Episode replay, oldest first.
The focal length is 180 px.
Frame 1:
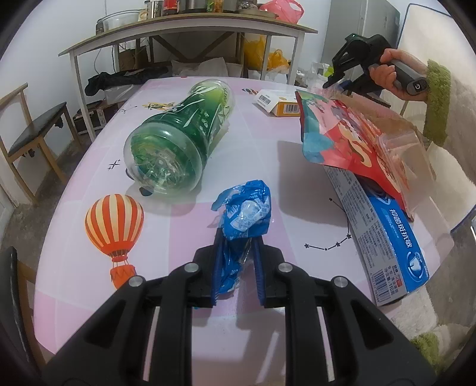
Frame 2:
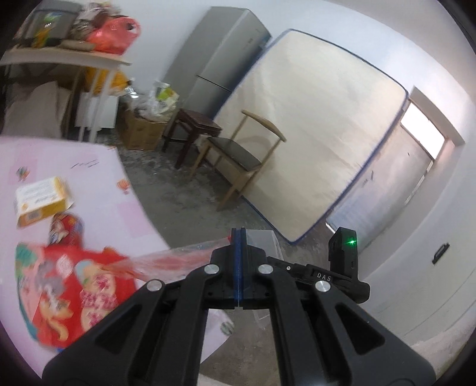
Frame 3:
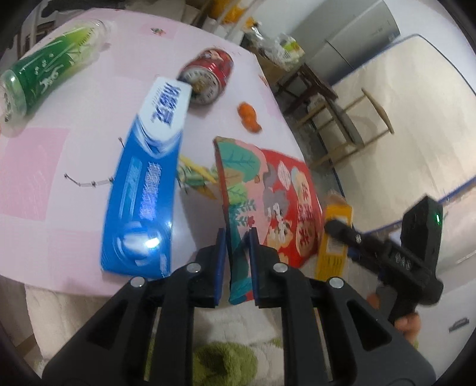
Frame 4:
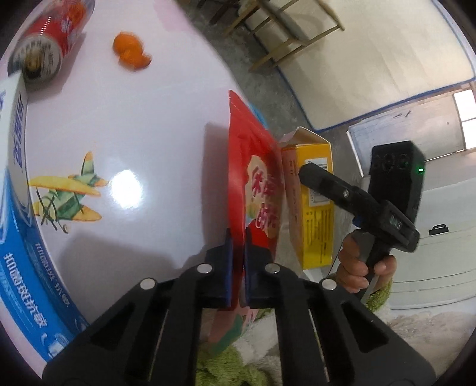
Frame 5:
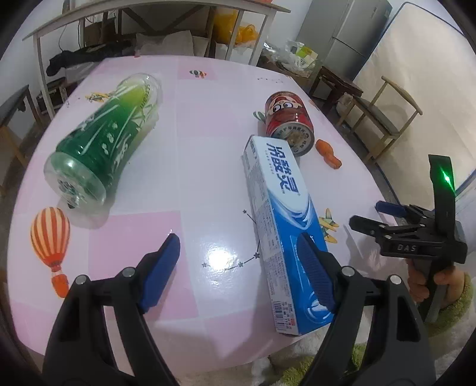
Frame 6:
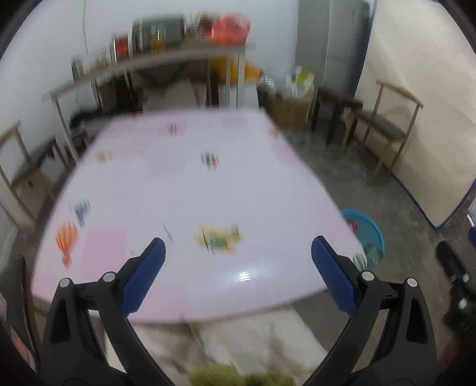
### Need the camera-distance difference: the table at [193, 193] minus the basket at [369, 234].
-26.5 centimeters

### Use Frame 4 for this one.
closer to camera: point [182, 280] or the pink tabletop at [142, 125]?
point [182, 280]

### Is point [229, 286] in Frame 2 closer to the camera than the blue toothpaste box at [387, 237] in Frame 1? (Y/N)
Y

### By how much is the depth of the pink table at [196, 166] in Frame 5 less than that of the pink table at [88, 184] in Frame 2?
11.7 centimeters

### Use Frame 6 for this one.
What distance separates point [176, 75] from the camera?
142.3 centimeters

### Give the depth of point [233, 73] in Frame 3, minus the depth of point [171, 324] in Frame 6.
13.2 centimeters

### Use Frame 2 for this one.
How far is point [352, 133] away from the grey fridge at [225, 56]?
137.5 centimeters

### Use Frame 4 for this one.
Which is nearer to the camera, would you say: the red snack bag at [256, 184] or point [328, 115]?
the red snack bag at [256, 184]

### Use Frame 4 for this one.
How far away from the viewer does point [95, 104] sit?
10.2 centimeters

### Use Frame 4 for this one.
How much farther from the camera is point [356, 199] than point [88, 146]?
2.5 centimeters

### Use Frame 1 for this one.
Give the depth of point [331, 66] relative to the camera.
149.6 centimeters

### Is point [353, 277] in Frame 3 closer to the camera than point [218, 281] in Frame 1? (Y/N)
N

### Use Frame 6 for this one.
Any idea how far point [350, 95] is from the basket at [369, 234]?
129.5 centimeters

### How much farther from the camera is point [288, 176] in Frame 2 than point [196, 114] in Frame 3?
129.8 centimeters

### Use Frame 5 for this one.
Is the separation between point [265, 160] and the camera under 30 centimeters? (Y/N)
Y

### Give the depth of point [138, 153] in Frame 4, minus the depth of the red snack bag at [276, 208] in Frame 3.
-2.6 centimeters

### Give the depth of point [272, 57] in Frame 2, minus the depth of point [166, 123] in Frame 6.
96.4 centimeters

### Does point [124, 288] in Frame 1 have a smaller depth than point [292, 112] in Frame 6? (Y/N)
Y

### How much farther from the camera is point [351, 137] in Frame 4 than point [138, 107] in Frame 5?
212.1 centimeters

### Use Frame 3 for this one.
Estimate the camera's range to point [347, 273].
105.7 centimeters

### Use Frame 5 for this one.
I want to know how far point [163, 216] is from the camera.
15.9 centimeters

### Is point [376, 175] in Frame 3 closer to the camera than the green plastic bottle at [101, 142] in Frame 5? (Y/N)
N

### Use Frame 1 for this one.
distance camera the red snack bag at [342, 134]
14.5 centimeters

